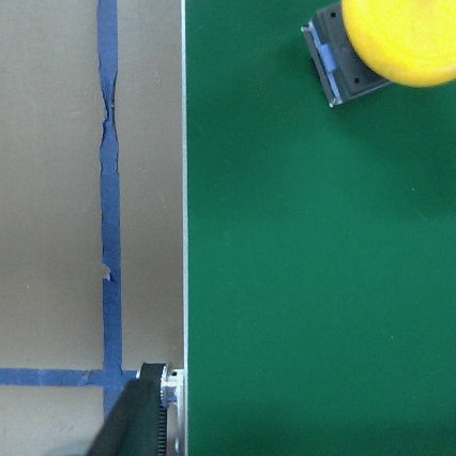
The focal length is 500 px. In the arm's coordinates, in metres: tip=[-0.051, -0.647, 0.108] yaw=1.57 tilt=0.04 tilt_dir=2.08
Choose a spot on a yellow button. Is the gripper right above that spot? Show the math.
Yellow button: pixel (425, 12)
Where the gripper would land: (293, 344)
Offset right in the picture ≈ 0.029 m
Offset up in the picture ≈ 0.109 m
Picture right, in the arm's axes = (cos(yaw), sin(yaw)) = (cos(1.57), sin(1.57)) = (0.001, 1.000)
Picture up, in the arm's axes = (-sin(yaw), cos(yaw)) = (-1.000, 0.001)
Move = offset right · picture right + offset up · picture up = 0.029 · (0.001, 1.000) + 0.109 · (-1.000, 0.001) = (-0.109, 0.029) m
Goal = tip + move = (-0.051, -0.647) + (-0.109, 0.029) = (-0.160, -0.618) m
Distance to move = √((-0.109)² + 0.029²) = 0.113 m
Lined up (within 0.02 m)? 0.113 ≥ 0.02, so no
